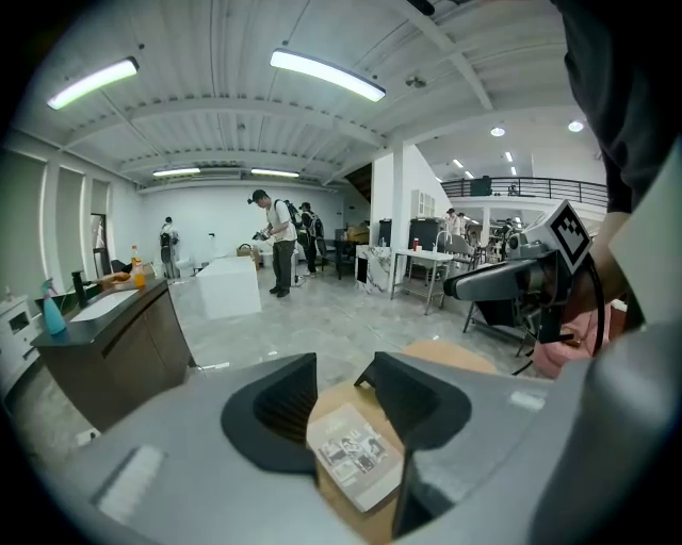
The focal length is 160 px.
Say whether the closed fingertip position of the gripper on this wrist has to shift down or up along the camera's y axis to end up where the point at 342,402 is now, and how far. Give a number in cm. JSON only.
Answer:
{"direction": "down", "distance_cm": 37.8}

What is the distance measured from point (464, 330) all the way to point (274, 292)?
276.7 centimetres

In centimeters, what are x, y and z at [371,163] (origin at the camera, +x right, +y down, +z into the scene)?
(63.1, -262.4, 323.1)

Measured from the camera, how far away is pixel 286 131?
220.3 cm

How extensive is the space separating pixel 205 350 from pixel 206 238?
158.55 inches

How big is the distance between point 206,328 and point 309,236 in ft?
8.47

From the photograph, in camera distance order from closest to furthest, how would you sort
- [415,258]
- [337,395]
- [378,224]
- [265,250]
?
[337,395], [415,258], [378,224], [265,250]

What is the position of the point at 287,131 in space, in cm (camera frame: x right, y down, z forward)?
(-101.8, -261.0, 220.2)

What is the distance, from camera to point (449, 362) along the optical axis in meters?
0.62

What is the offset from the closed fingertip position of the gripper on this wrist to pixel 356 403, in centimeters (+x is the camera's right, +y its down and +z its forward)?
(3.4, 38.0, 34.9)

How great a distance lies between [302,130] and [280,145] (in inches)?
28.94

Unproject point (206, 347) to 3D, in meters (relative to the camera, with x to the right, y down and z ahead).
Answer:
(-1.306, 0.675, 1.169)

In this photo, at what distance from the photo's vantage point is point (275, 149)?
2801 mm

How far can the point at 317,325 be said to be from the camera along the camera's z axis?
1.74m

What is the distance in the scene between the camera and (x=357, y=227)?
3.69 meters

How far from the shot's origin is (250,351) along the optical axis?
123.4 centimetres

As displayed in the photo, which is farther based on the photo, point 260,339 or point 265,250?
point 265,250

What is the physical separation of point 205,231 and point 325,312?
4.33 meters

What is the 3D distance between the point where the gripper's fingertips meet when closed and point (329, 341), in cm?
148.2

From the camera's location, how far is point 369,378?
0.47m

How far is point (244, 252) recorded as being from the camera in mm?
3913

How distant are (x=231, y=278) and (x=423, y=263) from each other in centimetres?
242.2

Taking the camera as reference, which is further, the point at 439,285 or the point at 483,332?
the point at 439,285

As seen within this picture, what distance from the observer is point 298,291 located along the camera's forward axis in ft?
8.93

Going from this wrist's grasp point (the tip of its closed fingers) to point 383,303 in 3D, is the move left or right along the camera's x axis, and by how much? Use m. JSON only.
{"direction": "right", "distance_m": 0.571}

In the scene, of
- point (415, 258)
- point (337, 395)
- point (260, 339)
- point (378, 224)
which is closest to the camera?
point (337, 395)

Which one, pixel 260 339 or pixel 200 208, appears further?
pixel 200 208
